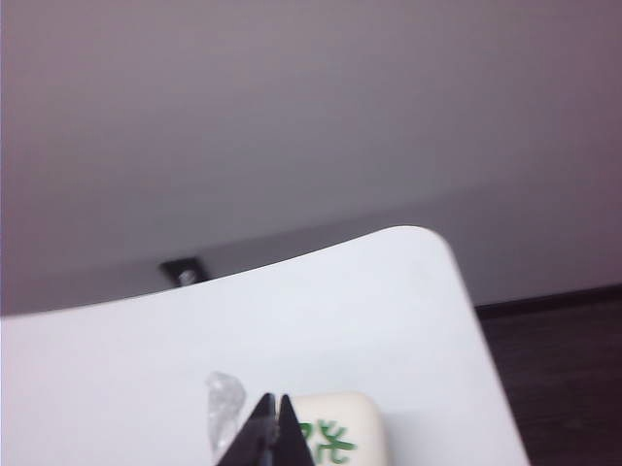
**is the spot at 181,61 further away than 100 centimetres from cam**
no

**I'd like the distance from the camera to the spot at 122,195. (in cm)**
Around 82.1 centimetres.

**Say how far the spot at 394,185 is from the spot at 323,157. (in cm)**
They're about 14.9 centimetres apart.

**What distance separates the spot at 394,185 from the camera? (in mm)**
The spot at 394,185 sits about 821 millimetres away.

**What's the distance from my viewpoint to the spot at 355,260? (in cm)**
About 47.4 centimetres from the camera.

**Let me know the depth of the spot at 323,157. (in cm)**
About 76.9 centimetres from the camera.

